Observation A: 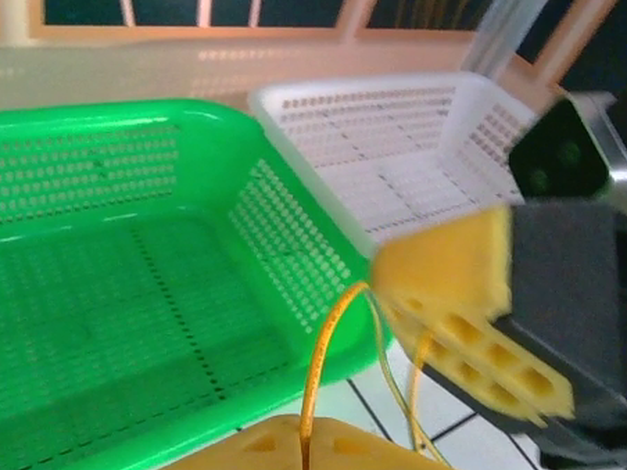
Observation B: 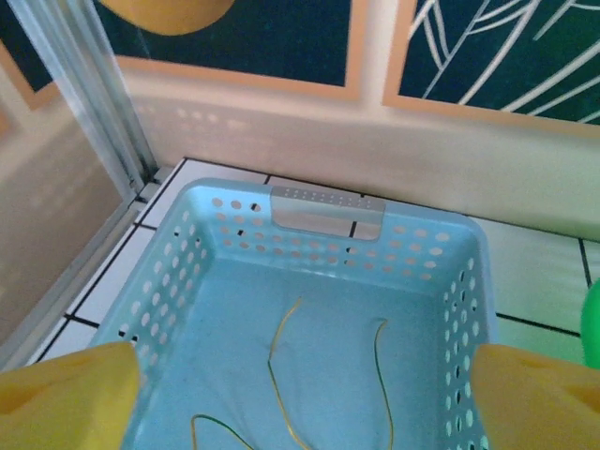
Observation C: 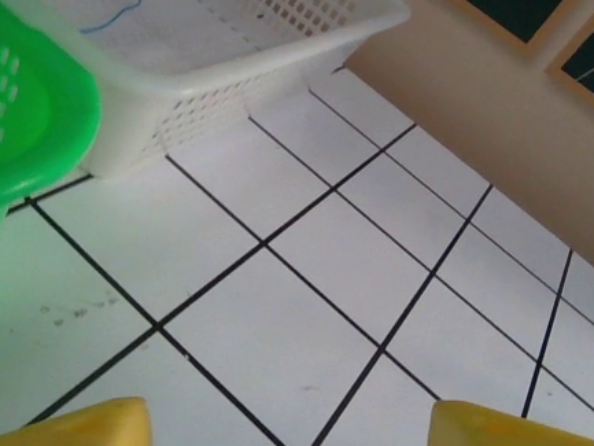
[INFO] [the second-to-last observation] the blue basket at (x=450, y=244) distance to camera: 25 centimeters
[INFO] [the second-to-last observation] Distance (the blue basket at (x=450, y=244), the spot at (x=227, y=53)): 23 centimeters
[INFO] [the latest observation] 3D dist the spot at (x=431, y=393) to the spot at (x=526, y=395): 8 centimeters
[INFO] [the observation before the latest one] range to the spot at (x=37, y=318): 31 centimeters
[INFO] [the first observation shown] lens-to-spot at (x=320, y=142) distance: 57 centimeters
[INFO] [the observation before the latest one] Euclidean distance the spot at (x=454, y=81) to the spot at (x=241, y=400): 27 centimeters
